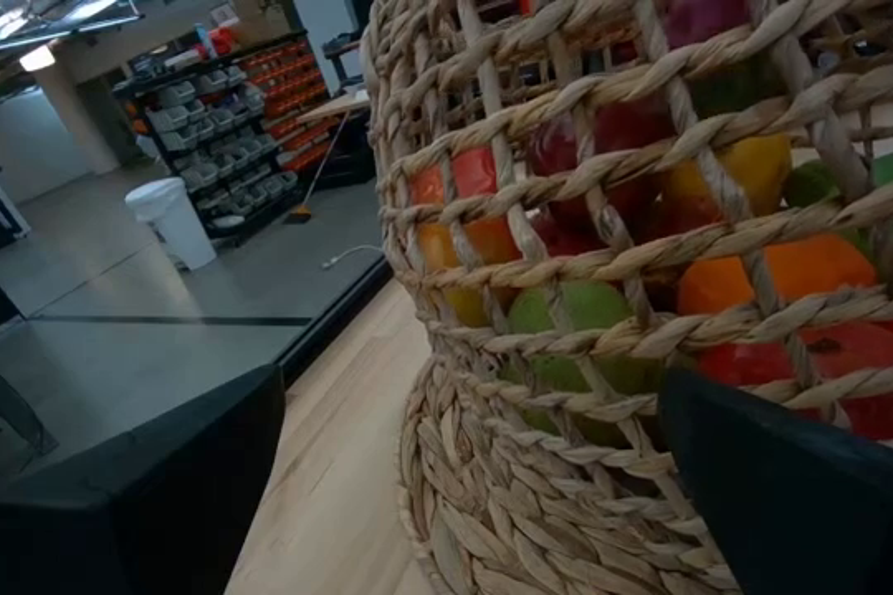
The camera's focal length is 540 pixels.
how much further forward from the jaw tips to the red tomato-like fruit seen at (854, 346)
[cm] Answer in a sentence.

To be level with the red tomato-like fruit seen at (854, 346), the gripper must still advance 3.8 centimeters.

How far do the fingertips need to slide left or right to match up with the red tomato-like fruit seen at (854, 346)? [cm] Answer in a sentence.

For the fingers to line up with the red tomato-like fruit seen at (854, 346), the hand should shift 10.6 centimeters right.

